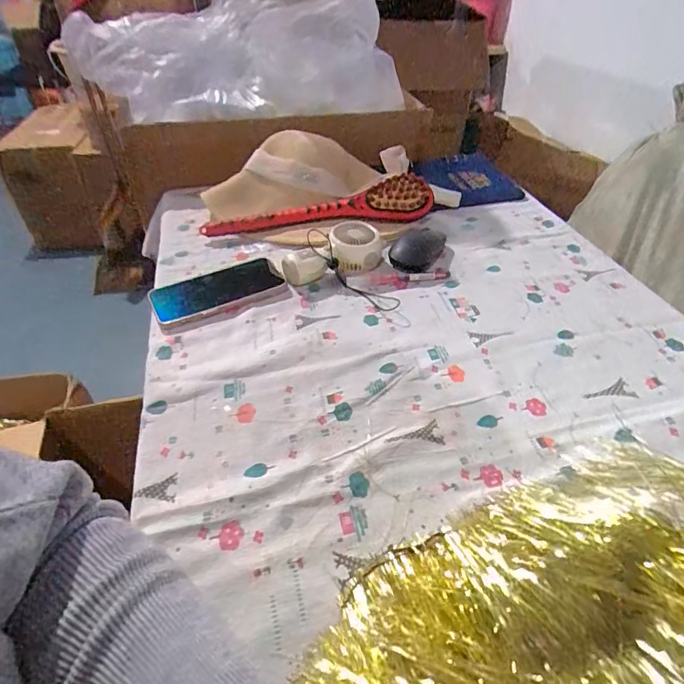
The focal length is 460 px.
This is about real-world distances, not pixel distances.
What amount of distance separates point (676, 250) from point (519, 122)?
1203mm

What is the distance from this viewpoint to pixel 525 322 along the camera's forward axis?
0.52 metres

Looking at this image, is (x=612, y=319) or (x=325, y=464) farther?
(x=612, y=319)

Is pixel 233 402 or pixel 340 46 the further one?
pixel 340 46

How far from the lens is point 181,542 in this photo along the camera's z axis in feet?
1.10

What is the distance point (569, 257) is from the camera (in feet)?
2.08

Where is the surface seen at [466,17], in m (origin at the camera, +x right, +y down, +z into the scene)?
(0.290, -0.756, 1.069)

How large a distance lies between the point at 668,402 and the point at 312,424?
13.28 inches

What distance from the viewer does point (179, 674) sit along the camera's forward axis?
0.21m

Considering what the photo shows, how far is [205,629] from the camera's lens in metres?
0.23

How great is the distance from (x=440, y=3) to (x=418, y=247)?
0.87 meters

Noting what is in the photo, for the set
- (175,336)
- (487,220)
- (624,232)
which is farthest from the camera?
(624,232)

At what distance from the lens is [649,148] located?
3.121ft

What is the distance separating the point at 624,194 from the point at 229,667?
40.52 inches

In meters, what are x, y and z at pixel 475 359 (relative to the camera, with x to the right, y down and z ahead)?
(0.139, 0.018, 0.479)

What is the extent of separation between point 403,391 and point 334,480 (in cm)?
11.7

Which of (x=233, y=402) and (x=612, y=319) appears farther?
(x=612, y=319)

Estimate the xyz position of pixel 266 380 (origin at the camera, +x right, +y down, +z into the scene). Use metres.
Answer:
(-0.075, 0.038, 0.457)

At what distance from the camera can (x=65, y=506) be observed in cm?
26.7

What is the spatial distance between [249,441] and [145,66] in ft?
2.23

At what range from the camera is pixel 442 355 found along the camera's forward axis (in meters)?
0.48

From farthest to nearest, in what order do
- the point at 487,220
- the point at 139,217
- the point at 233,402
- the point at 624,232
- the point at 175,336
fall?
1. the point at 139,217
2. the point at 624,232
3. the point at 487,220
4. the point at 175,336
5. the point at 233,402

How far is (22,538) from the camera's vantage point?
0.765 ft
